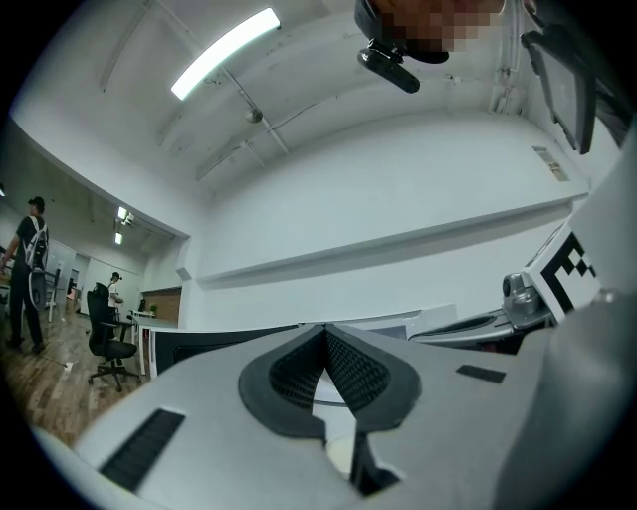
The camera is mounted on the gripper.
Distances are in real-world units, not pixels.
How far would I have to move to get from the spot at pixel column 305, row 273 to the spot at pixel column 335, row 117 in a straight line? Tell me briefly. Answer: roughly 1.77 m
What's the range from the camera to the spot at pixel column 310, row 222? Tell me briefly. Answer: Close to 1.23 m.
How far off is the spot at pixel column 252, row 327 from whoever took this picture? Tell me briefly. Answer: Roughly 1.29 m.
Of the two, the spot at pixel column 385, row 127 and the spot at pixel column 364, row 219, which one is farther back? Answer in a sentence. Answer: The spot at pixel column 385, row 127 is the farther one.
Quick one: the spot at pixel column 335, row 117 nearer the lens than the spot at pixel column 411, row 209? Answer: no
